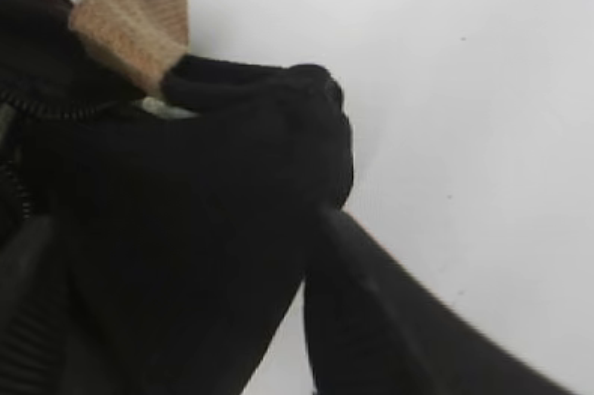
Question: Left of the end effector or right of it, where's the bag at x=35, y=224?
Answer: left

